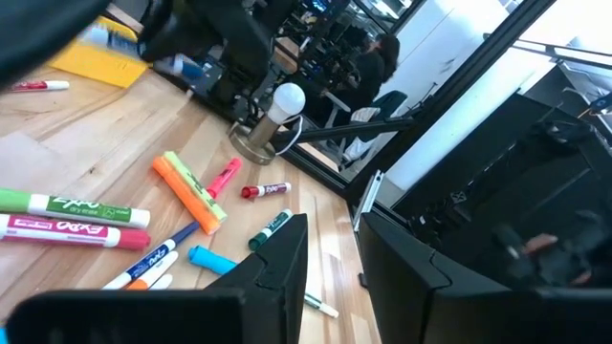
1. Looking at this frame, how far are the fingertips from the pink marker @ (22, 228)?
Approx. 25.5 centimetres
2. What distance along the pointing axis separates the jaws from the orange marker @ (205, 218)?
Approx. 22.9 centimetres
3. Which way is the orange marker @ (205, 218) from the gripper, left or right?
Left
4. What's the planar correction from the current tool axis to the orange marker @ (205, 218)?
13.3 centimetres to the left and 11.8 centimetres down
